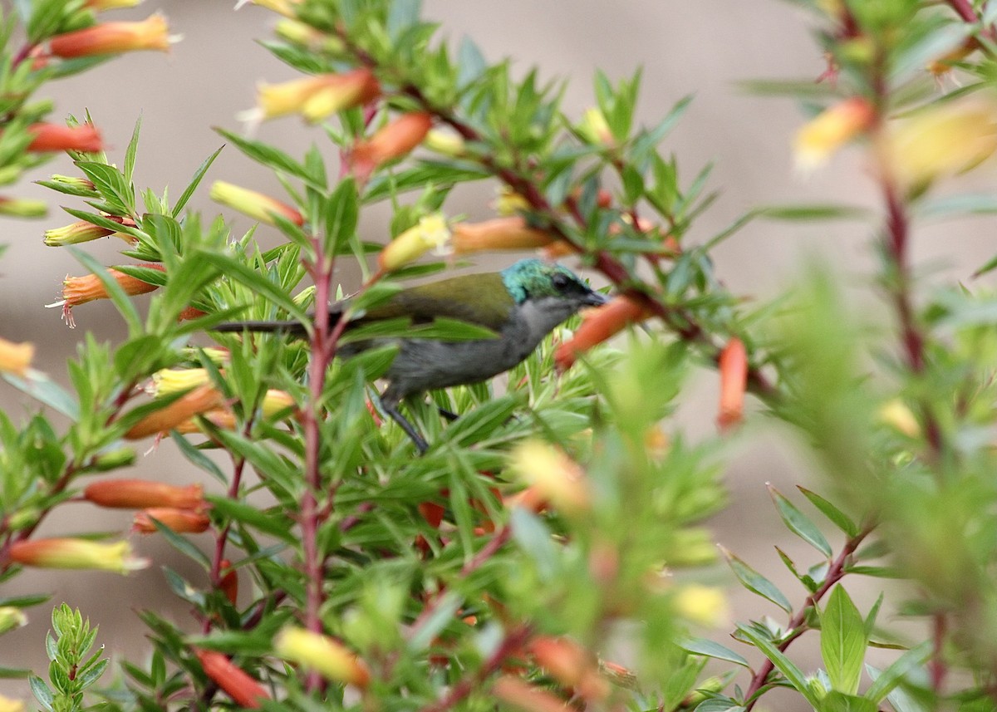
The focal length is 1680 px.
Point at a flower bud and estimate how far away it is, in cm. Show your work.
Location: (76, 554)
Endpoints: (10, 551), (148, 559)
Size in pixels = √((148 - 10)² + (559 - 551)²) = 138 px
Physical size ≈ 3.8 cm
Depth = focal length · physical size / size in pixels = 1680 · 3.8 / 138 = 46.3 cm
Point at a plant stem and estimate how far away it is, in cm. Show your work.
Location: (801, 612)
Endpoints: (744, 708), (868, 524)
Size in pixels = √((868 - 744)² + (708 - 524)²) = 222 px
Physical size ≈ 7.3 cm
Depth = focal length · physical size / size in pixels = 1680 · 7.3 / 222 = 55.2 cm
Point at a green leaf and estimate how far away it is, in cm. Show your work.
Location: (254, 282)
Endpoints: (201, 250), (309, 319)
Size in pixels = √((309 - 201)² + (319 - 250)²) = 128 px
Physical size ≈ 3.7 cm
Depth = focal length · physical size / size in pixels = 1680 · 3.7 / 128 = 48.6 cm
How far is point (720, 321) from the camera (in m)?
0.461
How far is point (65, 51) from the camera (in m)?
0.476
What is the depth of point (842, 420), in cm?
39.2
